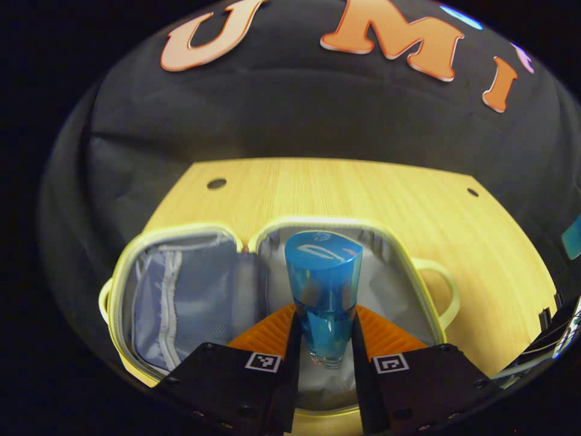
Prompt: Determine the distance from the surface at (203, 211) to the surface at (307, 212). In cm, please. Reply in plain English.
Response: approx 25.4 cm

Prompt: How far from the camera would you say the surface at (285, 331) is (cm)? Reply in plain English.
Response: 10.0 cm.

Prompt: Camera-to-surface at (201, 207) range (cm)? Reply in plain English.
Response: Its depth is about 45.4 cm.

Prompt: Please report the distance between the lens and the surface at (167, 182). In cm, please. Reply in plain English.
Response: Depth: 59.3 cm.

